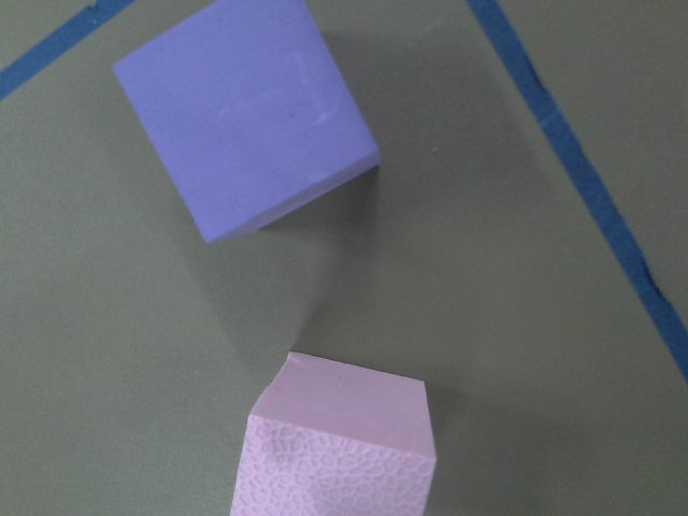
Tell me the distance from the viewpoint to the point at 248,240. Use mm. Approximately 214 mm
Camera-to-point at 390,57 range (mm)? Approximately 199 mm
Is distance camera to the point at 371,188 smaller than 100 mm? No
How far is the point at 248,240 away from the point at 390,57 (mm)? Approximately 95 mm
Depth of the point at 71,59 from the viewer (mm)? Approximately 211 mm
